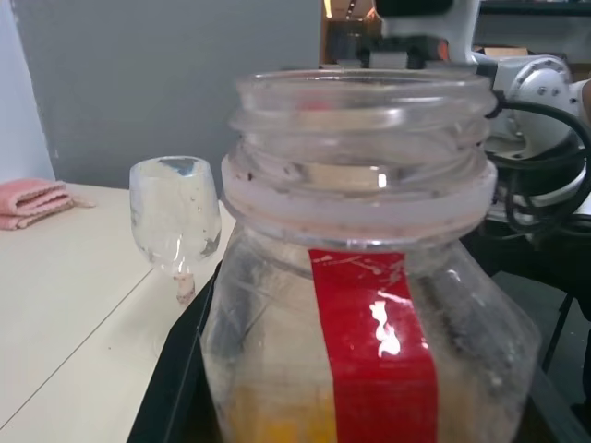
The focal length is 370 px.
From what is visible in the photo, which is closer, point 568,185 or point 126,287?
point 568,185

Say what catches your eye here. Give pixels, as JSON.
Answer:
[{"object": "wine glass", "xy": [174, 219]}, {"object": "red strip", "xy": [375, 341]}]

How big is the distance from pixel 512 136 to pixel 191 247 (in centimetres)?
24.9

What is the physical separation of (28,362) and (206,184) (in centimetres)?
22.9

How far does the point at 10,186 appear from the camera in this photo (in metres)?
0.596

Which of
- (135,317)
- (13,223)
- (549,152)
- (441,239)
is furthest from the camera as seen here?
(13,223)

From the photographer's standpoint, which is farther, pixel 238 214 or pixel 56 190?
pixel 56 190

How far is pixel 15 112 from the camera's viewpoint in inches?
27.11

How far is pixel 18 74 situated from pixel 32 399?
2.227 feet

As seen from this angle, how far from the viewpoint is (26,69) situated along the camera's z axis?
704mm

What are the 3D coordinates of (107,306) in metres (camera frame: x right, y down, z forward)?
(-0.206, 0.091, 0.385)

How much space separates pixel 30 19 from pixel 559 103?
0.852m

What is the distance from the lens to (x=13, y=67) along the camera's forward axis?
0.678 metres

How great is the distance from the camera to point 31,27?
671mm

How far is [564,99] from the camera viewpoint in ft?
0.821

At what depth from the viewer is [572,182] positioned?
0.262 meters

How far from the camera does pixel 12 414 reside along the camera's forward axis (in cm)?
26.7

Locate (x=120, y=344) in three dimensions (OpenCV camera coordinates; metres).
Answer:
(-0.168, 0.115, 0.337)
